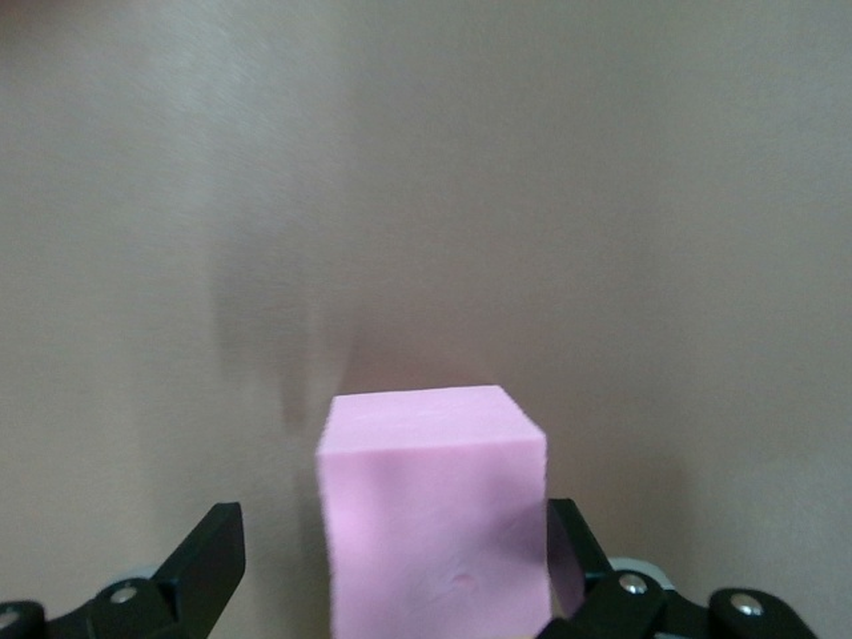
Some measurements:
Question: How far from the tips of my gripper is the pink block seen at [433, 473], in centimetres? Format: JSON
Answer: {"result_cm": 3.4}

